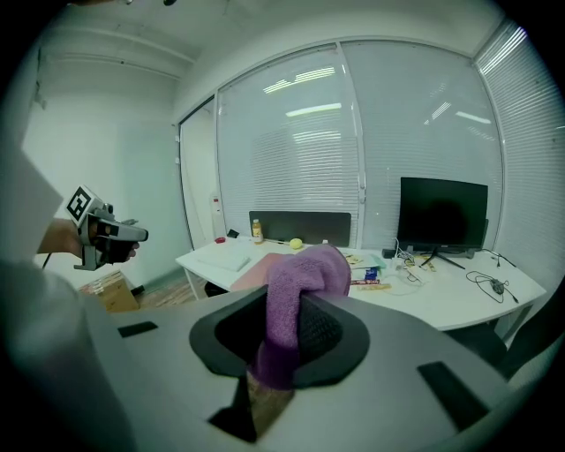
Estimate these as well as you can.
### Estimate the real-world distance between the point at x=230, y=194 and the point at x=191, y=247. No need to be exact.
4 feet

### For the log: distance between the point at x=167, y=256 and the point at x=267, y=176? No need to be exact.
6 feet

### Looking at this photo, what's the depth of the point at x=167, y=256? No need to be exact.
5 feet

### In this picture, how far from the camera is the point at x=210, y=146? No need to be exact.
5 feet

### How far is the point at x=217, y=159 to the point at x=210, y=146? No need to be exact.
2 feet

